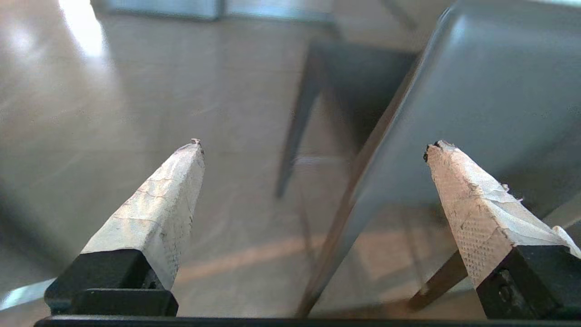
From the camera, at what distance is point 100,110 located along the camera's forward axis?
1.163 metres

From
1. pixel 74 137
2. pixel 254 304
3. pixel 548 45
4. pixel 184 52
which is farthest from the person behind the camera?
pixel 184 52

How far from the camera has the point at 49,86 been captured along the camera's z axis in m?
1.197

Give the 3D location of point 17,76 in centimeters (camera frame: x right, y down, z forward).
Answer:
(-113.0, -38.3, 120.6)

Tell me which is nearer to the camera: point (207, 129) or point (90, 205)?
point (90, 205)

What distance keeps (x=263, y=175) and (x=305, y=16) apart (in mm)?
1347

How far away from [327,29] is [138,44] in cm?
118.0

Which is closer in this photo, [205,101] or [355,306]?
[355,306]

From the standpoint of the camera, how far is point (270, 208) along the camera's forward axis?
3.268ft

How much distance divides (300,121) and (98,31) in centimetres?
141.8

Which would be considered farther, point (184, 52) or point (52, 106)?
point (184, 52)

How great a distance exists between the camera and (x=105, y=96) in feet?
3.984

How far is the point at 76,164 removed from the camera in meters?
0.981

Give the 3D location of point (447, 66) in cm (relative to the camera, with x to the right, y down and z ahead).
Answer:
(13.9, -9.1, 25.8)

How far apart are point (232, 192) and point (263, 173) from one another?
14.1 centimetres

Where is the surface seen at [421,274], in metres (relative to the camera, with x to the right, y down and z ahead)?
(0.415, 0.334, 0.924)

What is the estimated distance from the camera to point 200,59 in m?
1.512

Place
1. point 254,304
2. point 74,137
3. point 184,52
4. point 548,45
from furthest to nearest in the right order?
point 184,52 > point 74,137 > point 254,304 > point 548,45

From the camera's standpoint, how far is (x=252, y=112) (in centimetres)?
130.1

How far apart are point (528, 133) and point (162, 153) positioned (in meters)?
1.048

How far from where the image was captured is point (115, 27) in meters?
1.583

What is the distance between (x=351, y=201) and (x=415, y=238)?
705 mm

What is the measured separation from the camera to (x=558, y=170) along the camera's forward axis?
414 mm
